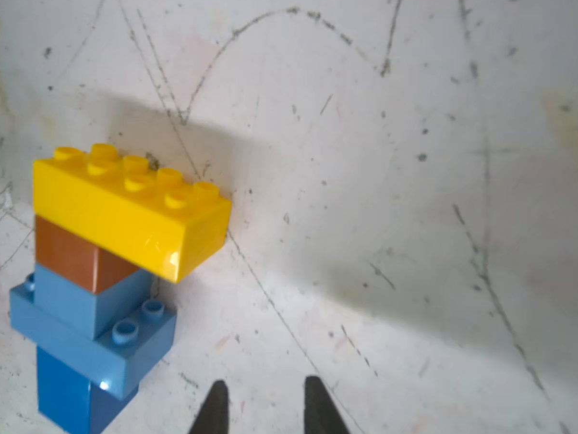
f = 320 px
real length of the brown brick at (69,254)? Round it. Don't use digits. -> three centimetres
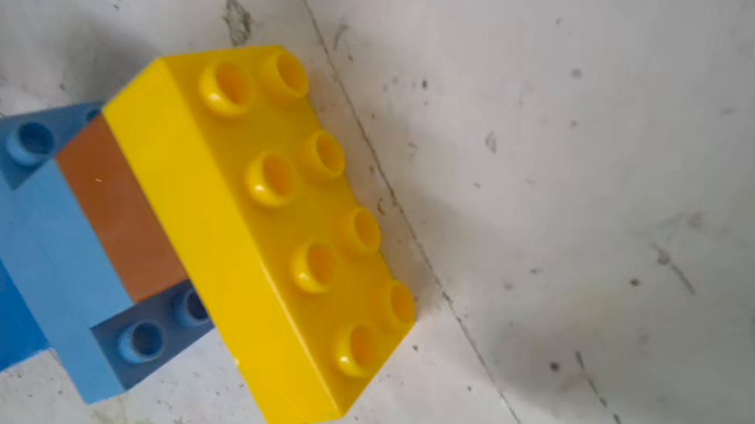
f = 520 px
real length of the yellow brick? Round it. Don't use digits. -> six centimetres
